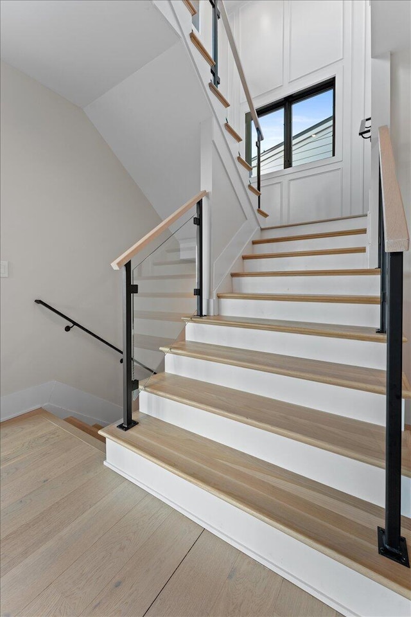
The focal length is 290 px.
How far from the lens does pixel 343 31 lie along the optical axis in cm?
333

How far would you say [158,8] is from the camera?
173cm

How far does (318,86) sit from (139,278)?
372cm

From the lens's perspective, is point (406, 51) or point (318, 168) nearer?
point (406, 51)

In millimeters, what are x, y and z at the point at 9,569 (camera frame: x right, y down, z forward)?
(-690, 919, 1009)

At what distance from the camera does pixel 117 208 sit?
304 centimetres

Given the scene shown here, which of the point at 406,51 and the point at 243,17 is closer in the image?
the point at 406,51

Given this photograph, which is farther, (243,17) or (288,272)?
(243,17)

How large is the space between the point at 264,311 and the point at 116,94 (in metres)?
2.26

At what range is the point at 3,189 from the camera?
7.02 feet

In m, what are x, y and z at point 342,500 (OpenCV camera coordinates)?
(0.50, 0.70, 1.04)

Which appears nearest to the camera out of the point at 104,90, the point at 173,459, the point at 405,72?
the point at 173,459

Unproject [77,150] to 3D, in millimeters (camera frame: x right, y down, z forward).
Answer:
(-1194, -1470, 2666)

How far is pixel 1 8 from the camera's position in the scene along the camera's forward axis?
1.78m

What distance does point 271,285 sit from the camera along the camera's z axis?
2303 mm

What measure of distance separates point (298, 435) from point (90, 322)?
2.25 meters

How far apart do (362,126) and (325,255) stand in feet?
4.41

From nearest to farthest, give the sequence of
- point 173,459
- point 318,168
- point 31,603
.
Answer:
point 31,603, point 173,459, point 318,168

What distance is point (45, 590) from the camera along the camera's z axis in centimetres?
93

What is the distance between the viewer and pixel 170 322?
2.01 metres

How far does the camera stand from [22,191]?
7.41 ft

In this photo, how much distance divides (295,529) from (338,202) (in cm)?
346

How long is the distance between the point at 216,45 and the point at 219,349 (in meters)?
2.49
